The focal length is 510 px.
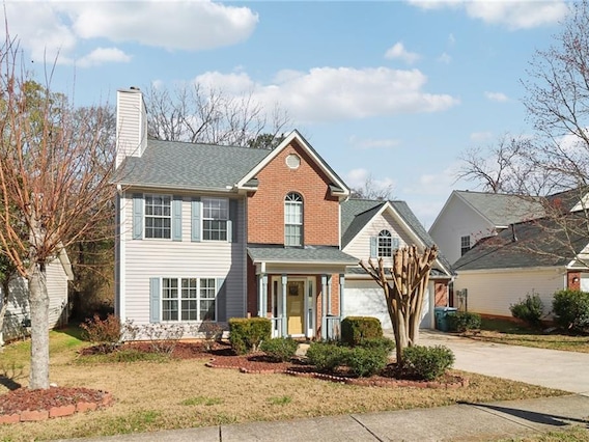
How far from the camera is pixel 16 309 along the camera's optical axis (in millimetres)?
19690

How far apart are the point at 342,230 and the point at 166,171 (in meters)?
9.01

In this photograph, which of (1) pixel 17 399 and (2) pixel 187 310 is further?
(2) pixel 187 310

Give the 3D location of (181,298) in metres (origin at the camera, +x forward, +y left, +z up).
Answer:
(17.85, 3.97, -2.72)

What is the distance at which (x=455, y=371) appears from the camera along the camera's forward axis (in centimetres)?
1237

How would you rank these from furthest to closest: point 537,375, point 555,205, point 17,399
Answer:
point 555,205, point 537,375, point 17,399

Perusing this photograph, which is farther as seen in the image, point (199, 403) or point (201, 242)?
point (201, 242)

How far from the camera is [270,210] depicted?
18.6 m

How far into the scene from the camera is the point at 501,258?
27.4 m

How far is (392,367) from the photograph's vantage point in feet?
37.9

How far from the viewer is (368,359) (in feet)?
35.2

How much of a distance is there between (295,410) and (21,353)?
477 inches

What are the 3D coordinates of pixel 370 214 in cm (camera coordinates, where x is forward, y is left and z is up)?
(2303, -343, 30)

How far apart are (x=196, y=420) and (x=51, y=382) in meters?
5.10

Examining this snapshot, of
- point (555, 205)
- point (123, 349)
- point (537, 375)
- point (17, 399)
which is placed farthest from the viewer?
point (555, 205)

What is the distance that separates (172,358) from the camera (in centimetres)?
1476

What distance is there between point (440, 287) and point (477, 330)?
2455 mm

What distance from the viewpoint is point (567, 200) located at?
25022mm

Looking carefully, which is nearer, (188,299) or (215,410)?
(215,410)

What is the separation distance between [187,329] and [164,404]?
882 cm

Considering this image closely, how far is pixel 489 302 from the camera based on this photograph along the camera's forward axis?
27.5 m

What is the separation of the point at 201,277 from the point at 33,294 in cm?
918

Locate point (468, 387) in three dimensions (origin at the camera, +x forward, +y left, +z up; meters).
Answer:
(10.38, -3.51, -3.37)
